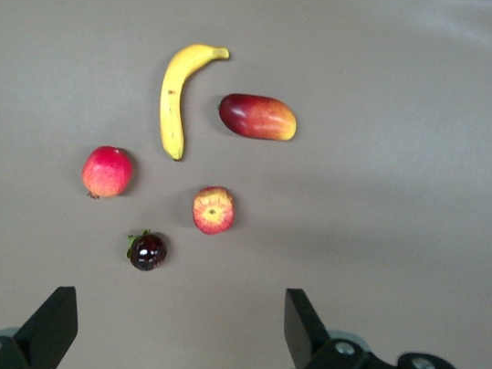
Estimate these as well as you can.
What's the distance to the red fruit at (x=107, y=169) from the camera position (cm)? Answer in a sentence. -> The red fruit at (x=107, y=169) sits about 53.0 cm away.
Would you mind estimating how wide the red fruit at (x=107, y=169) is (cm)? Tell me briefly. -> 7.3 cm or so.
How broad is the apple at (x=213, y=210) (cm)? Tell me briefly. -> Maybe 6.1 cm.
